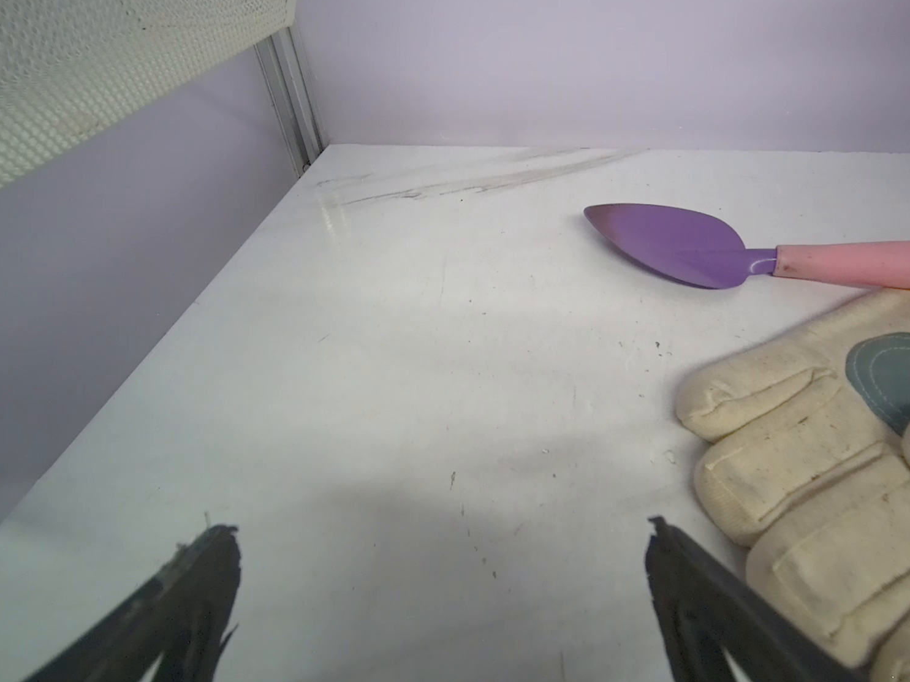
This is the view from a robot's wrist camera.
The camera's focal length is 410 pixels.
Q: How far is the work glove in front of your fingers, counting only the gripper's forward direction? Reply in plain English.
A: Around 5.1 cm to go.
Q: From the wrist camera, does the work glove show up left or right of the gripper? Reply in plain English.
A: Right!
